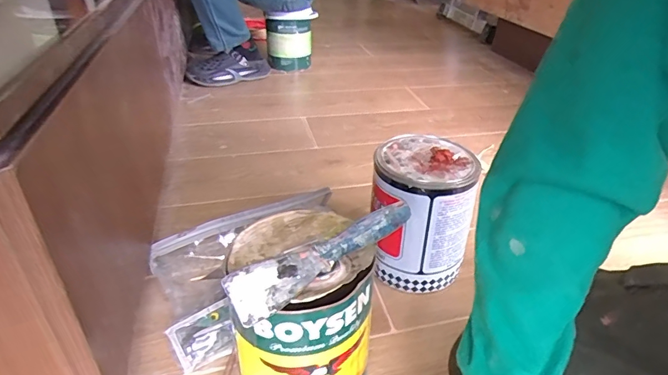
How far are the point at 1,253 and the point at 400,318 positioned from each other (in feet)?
1.616

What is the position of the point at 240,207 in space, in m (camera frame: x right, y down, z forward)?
(-0.194, 0.041, 0.943)

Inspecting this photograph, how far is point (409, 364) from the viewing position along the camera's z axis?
1.950ft

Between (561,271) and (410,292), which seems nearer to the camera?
(561,271)

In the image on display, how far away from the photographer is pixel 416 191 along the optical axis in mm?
609

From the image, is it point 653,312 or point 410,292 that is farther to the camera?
point 410,292

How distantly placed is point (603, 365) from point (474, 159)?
0.354 metres

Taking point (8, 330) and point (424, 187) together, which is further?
point (424, 187)

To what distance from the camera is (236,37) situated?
4.794 ft

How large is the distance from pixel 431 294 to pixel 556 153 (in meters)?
0.500

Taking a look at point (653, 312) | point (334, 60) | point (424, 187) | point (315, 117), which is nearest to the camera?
point (653, 312)

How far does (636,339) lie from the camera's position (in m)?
0.369

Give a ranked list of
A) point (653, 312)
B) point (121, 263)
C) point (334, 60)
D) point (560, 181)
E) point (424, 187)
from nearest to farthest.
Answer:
point (560, 181) → point (653, 312) → point (424, 187) → point (121, 263) → point (334, 60)

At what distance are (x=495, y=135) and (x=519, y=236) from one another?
1035 millimetres

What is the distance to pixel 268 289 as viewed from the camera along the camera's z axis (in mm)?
423

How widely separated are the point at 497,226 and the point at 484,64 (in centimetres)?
176.5

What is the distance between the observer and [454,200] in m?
0.615

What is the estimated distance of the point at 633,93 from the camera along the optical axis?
0.212 meters

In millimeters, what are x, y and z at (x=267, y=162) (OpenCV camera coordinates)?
(-157, -61, 1078)

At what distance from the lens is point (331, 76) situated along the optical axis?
1647 mm

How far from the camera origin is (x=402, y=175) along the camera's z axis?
0.618 meters

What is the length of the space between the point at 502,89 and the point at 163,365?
1.435m

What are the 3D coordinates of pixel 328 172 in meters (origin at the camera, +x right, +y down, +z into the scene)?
(-0.010, -0.036, 1.040)
